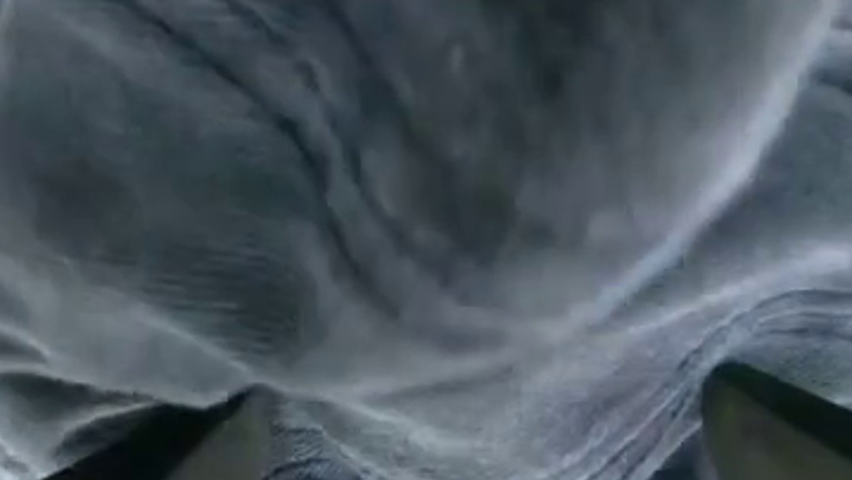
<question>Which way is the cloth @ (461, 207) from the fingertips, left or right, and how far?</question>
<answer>My estimate is 0.7 cm left.</answer>
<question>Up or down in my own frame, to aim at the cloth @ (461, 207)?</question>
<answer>The gripper should go up.</answer>
